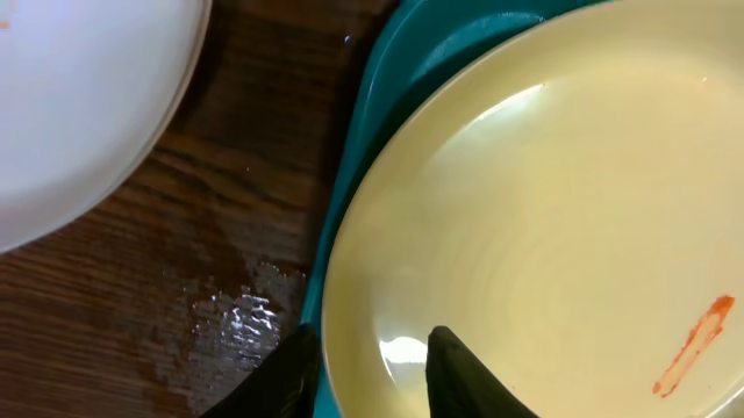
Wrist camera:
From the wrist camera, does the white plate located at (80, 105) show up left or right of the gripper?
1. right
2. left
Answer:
2. left
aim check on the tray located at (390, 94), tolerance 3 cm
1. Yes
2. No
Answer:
2. No
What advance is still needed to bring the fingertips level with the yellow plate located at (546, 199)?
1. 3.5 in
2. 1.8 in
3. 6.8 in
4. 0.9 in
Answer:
2. 1.8 in
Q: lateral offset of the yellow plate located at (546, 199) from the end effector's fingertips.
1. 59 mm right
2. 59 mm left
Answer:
1. 59 mm right
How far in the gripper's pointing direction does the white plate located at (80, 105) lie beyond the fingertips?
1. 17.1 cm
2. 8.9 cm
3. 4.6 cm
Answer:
3. 4.6 cm
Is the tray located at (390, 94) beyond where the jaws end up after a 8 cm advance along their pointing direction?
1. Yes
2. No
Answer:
2. No
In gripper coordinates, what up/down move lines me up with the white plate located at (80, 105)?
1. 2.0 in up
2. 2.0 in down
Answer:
1. 2.0 in up
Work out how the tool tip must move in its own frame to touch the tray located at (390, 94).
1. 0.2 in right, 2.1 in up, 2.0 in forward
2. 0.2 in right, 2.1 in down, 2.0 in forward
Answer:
1. 0.2 in right, 2.1 in up, 2.0 in forward
